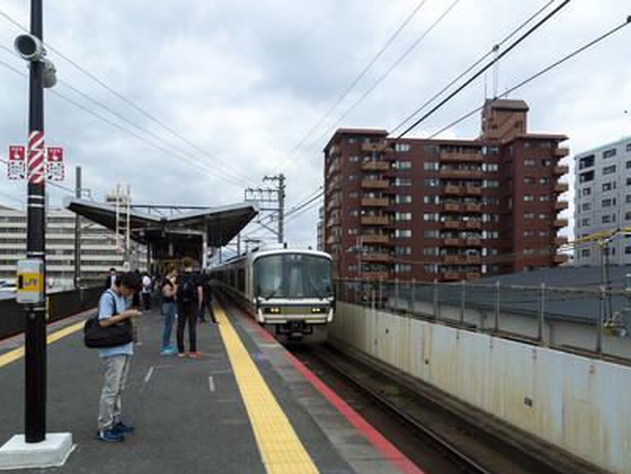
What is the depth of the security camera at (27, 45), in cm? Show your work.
Edges: (14, 47), (44, 47)
Physical size ≈ 27.8 cm
Apparent size = 44 - 14 = 30 px
Focal length ≈ 480 px
Depth = focal length × physical size / apparent size = 480 × 27.8 / 30 = 444.8 cm
